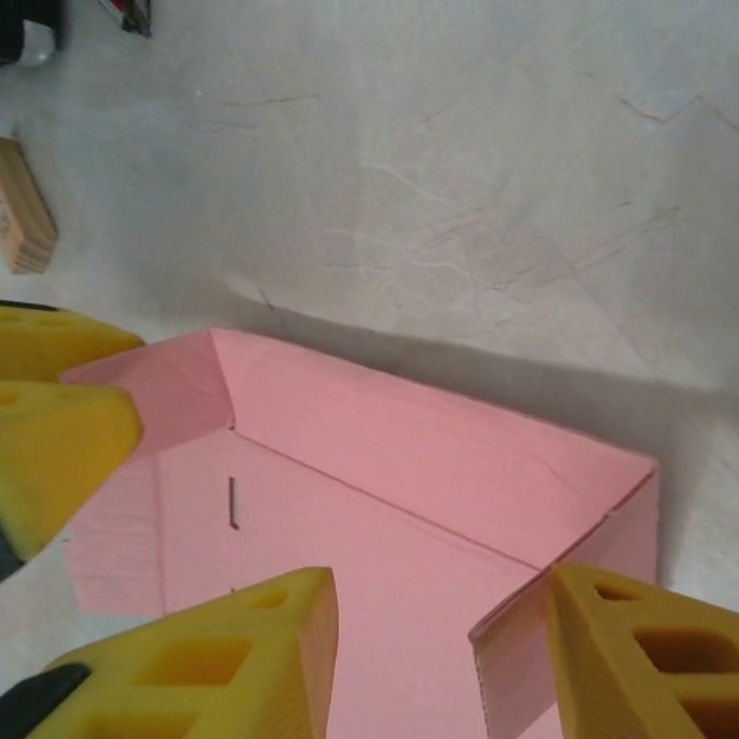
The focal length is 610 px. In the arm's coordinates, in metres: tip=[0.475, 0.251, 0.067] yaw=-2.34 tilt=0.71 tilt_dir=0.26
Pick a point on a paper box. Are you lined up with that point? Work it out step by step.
Paper box: pixel (285, 458)
Spot straight below the gripper: (565, 514)
Error right in the image ≈ -0.096 m
Error up in the image ≈ -0.003 m
Image right, in the arm's axes = (cos(yaw), sin(yaw)) = (cos(-2.34), sin(-2.34)) = (-0.696, -0.718)
Image up, in the arm's axes = (-sin(yaw), cos(yaw)) = (0.718, -0.696)
Move = error right × image right + error up × image up = -0.096 × (-0.696, -0.718) + (-0.003) × (0.718, -0.696) = (0.065, 0.071) m
Goal = tip + move = (0.475, 0.251) + (0.065, 0.071) = (0.540, 0.322) m
Length of the move = √(0.065² + 0.071²) = 0.096 m
Lined up (within 0.02 m)? 0.096 ≥ 0.02, so no
